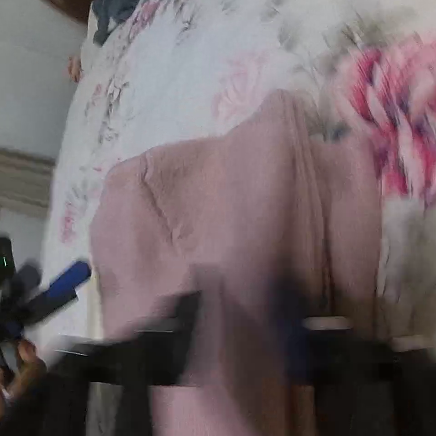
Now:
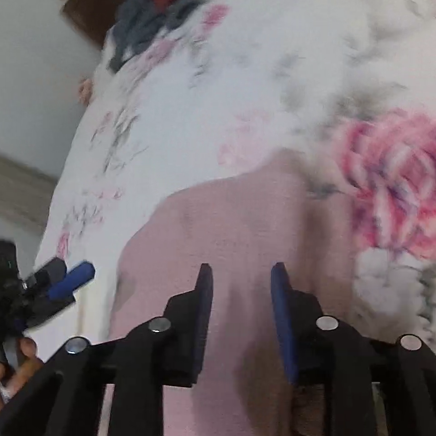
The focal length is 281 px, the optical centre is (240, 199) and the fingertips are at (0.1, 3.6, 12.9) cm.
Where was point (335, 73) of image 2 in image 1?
[334, 5]
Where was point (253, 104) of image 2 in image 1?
[247, 48]
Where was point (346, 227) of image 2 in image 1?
[366, 175]
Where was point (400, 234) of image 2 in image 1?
[432, 178]
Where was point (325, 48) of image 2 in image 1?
out of view
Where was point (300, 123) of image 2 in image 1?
[301, 60]
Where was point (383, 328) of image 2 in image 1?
[420, 296]
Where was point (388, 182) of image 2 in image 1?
[412, 118]
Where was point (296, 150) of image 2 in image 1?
[299, 91]
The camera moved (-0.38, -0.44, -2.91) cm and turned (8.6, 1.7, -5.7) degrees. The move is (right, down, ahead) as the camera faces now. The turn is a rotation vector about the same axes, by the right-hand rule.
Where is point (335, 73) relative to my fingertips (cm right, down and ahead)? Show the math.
Match in image 1: (334, 5)
Lens distortion: too large to triangulate
Estimated depth ≈ 21.6 cm
Right of the camera ≈ 8.2 cm
Down from the camera ≈ -10.9 cm
From the fingertips = (right, down, depth) - fingertips = (8.2, -10.9, 21.6) - (0.1, 3.6, 12.9) = (8.1, -14.5, 8.7) cm
Between the fingers? no
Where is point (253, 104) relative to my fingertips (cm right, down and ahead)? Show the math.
Match in image 1: (247, 48)
Lens distortion: too large to triangulate
Estimated depth ≈ 29.1 cm
Right of the camera ≈ 1.4 cm
Down from the camera ≈ -10.2 cm
From the fingertips = (right, down, depth) - fingertips = (1.4, -10.2, 29.1) - (0.1, 3.6, 12.9) = (1.3, -13.8, 16.2) cm
Between the fingers? no
